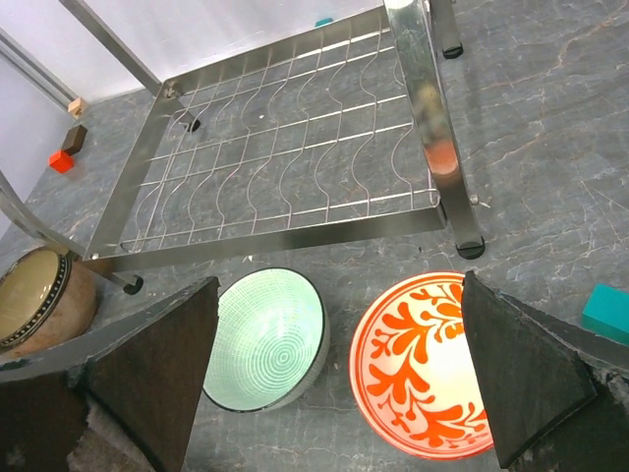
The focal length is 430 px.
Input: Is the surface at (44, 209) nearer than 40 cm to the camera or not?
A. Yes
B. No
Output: B
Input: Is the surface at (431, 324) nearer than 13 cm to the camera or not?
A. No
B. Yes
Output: A
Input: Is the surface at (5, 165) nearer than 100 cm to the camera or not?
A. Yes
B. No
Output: A
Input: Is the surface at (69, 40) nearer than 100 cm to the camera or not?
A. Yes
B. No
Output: A
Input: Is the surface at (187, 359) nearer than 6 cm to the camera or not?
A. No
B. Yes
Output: A
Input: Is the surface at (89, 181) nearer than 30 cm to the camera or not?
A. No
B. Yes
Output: A
